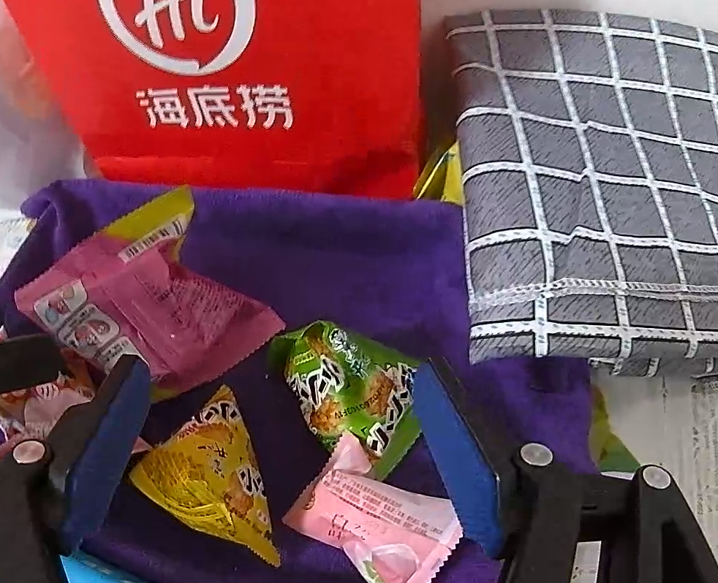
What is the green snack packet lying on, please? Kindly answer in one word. Towel
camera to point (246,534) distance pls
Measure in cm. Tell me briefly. 15.4cm, roughly.
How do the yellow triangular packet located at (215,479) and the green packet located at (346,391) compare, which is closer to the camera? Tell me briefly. The nearer one is the yellow triangular packet.
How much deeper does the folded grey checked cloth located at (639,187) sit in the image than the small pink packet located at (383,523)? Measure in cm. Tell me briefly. By about 5.0cm.
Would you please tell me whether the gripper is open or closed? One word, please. Open
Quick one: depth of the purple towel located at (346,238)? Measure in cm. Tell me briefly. The depth is 25.6cm.
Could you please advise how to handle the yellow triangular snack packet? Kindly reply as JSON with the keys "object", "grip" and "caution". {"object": "yellow triangular snack packet", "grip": "gentle pinch across the body or a sealed edge", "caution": "avoid squeezing hard, as the packet could burst or its contents could be crushed"}
